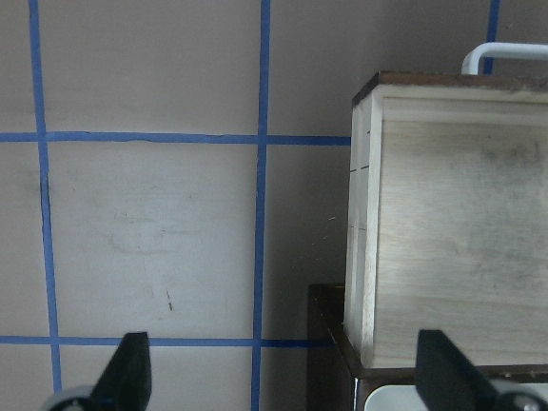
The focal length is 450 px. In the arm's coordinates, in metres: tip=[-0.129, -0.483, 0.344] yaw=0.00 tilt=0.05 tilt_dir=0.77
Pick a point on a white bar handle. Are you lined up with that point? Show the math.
White bar handle: pixel (489, 49)
Going straight down, the gripper lands at: (258, 208)
Offset right in the image ≈ 0.177 m
Offset up in the image ≈ 0.138 m
Image right, in the arm's axes = (cos(yaw), sin(yaw)) = (cos(0.00), sin(0.00)) = (1.000, 0.000)
Image up, in the arm's axes = (-sin(yaw), cos(yaw)) = (0.000, 1.000)
Move = offset right × image right + offset up × image up = 0.177 × (1.000, 0.000) + 0.138 × (0.000, 1.000) = (0.177, 0.138) m
Goal = tip + move = (-0.129, -0.483) + (0.177, 0.138) = (0.048, -0.345) m
Length of the move = √(0.177² + 0.138²) = 0.224 m
Lined up (within 0.02 m)? 0.224 ≥ 0.02, so no
